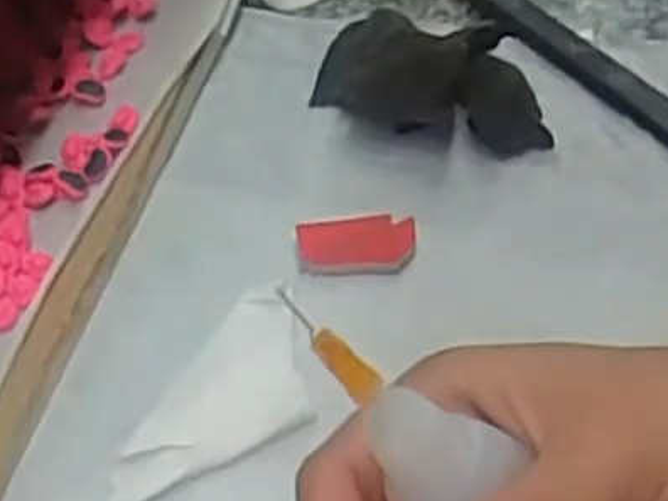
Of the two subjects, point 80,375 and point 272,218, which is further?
point 272,218

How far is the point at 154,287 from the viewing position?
15.03 inches

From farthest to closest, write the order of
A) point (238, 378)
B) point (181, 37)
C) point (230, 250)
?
point (181, 37) > point (230, 250) > point (238, 378)

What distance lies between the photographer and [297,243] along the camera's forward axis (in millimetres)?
392

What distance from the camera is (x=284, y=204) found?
1.346ft

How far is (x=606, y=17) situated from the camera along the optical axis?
18.92 inches

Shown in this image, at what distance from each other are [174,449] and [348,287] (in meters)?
0.081

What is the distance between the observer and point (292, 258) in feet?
1.274

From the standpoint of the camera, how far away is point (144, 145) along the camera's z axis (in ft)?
1.336

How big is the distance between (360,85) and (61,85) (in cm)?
10.8

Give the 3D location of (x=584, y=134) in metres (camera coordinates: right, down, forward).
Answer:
(0.092, -0.043, 0.429)

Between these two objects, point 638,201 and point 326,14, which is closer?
point 638,201

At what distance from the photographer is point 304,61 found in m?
0.466

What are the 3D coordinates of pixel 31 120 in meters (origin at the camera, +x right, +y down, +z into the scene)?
(-0.107, -0.046, 0.415)

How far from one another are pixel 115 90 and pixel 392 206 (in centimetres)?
11.1

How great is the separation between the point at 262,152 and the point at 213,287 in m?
0.074

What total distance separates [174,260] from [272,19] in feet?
0.454

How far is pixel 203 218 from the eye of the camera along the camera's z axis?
1.324ft

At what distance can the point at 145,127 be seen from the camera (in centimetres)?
41.0

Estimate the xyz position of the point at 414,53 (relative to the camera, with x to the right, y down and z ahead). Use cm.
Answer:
(2.9, -7.0, 41.6)

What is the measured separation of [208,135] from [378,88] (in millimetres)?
67

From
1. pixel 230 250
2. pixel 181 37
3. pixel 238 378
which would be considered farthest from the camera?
pixel 181 37
